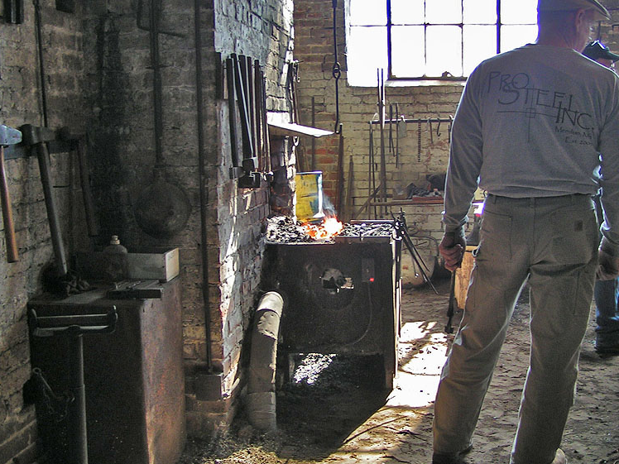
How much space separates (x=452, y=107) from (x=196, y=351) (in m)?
4.98

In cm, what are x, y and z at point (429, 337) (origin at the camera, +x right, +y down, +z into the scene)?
(96, 85, 541)

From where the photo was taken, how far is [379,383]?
4.56 meters

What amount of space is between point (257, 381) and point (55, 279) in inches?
48.7

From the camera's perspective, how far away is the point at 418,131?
7.53 meters

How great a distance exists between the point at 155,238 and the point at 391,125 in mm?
4399

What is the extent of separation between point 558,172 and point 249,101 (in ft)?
5.97

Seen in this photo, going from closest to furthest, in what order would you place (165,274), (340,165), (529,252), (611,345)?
1. (529,252)
2. (165,274)
3. (611,345)
4. (340,165)

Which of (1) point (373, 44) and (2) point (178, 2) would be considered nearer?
(2) point (178, 2)

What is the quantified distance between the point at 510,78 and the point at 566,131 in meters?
0.32

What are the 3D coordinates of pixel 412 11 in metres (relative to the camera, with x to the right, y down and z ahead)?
(1.17, -2.51, 7.62)

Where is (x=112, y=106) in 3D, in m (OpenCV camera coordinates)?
(-1.00, -0.64, 3.44)

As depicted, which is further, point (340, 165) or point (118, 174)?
point (340, 165)

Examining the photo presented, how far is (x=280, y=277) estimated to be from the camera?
4.41 m

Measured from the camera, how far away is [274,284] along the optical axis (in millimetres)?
4403

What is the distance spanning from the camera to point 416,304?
6511 millimetres

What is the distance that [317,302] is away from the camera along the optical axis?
14.3ft

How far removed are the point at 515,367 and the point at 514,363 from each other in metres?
0.08

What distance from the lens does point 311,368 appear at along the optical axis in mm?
4878

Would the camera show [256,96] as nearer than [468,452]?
No

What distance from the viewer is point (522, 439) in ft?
9.64

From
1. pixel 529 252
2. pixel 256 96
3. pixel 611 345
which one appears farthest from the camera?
pixel 611 345

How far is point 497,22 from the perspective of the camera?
7.61 metres
